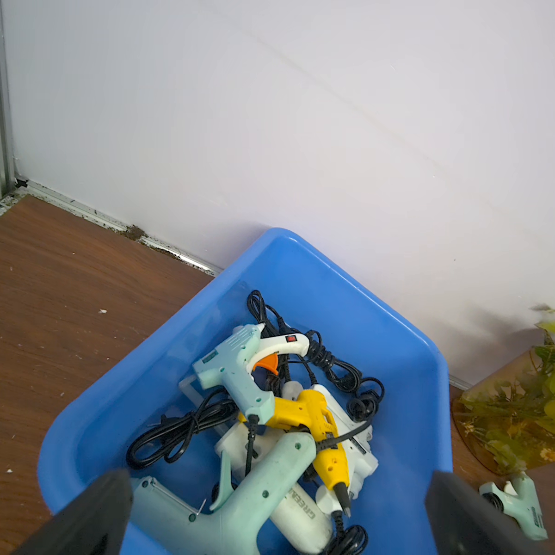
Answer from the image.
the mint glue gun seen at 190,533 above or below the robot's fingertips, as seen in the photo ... below
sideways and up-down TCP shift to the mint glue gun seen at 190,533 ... left 2.5 inches, down 6.8 inches
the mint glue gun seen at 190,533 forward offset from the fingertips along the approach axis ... 3.1 inches
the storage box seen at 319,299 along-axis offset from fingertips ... 14.6 inches
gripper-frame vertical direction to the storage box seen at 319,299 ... down
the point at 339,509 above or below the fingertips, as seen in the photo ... below
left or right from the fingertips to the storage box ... right
